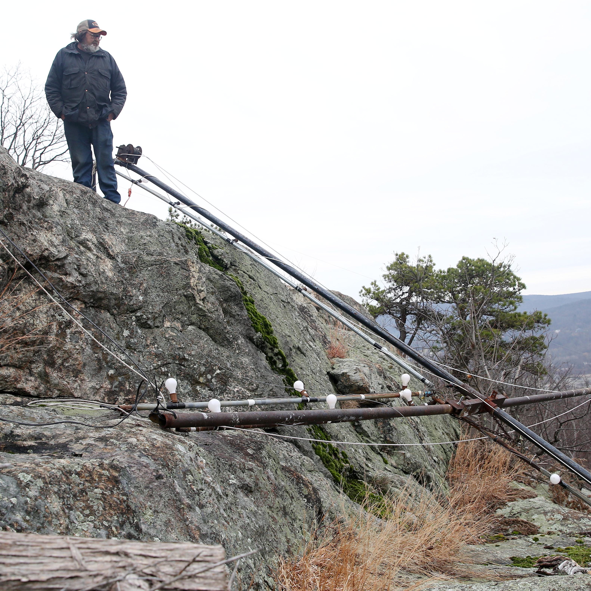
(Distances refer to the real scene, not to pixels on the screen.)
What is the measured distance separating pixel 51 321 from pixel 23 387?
0.54m

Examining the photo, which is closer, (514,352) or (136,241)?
(136,241)

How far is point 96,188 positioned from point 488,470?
22.0 feet

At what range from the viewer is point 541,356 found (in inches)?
532

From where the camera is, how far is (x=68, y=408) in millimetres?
3432

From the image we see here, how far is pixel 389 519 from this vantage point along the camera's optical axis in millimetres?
4051

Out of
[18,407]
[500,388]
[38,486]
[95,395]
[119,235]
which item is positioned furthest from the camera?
[500,388]

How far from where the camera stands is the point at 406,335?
50.3 feet

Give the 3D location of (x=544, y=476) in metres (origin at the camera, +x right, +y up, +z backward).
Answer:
(4.08, -2.97, -8.01)

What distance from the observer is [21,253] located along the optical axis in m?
3.61

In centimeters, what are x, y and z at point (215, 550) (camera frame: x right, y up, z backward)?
(-21, -66, -127)

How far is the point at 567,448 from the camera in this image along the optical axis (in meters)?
8.59

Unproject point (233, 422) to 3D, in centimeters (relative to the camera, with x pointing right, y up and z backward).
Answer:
(-40, -81, -314)

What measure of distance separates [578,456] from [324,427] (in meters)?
14.6

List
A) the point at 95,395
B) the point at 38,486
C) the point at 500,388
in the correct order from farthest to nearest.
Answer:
the point at 500,388
the point at 95,395
the point at 38,486

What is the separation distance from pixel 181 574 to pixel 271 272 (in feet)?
17.5

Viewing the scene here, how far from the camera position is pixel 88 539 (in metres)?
1.29

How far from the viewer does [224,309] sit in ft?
16.7

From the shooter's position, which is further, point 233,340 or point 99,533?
point 233,340

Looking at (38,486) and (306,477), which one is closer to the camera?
(38,486)

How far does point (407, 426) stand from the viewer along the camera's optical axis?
669cm

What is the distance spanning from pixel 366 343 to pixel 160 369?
5.36 meters

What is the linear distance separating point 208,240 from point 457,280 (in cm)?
1128
